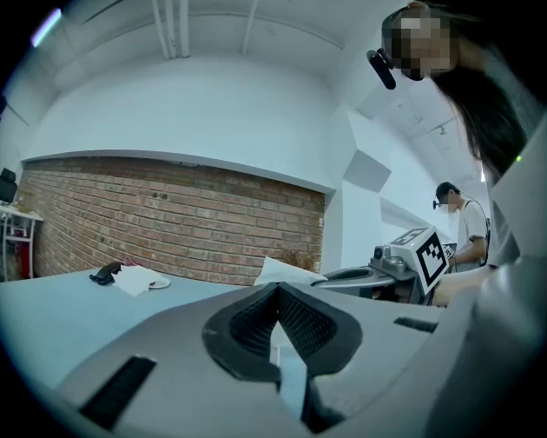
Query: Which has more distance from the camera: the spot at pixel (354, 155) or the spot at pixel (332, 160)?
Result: the spot at pixel (332, 160)
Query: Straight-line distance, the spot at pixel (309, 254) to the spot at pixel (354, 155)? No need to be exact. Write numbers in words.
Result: six hundred ninety millimetres
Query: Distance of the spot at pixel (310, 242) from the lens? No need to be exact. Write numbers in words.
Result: eight hundred sixty millimetres
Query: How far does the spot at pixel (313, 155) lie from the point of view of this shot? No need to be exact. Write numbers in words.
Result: eight hundred eighteen millimetres
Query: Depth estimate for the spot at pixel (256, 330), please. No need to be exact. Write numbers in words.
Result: sixty-nine millimetres
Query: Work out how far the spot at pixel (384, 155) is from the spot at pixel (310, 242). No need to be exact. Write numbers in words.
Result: eight hundred eighty millimetres
